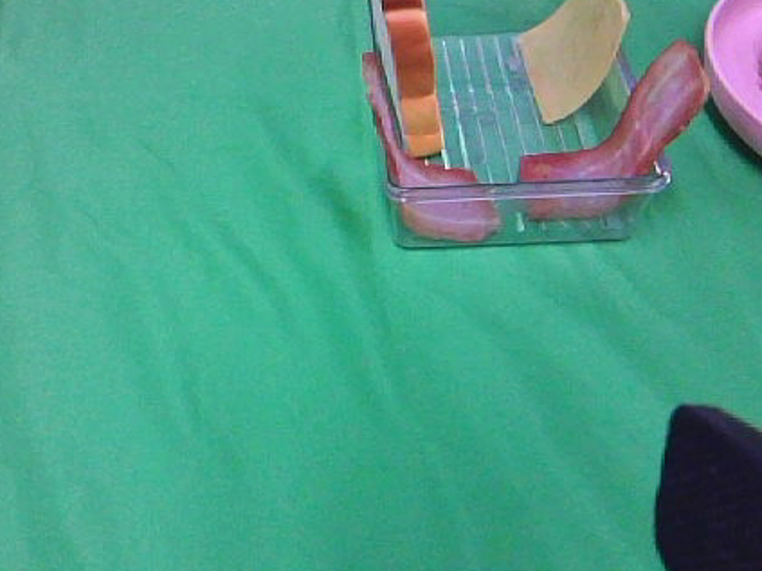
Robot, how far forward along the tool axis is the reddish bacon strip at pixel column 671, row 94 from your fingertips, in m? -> about 0.312 m
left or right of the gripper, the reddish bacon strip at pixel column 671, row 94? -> right
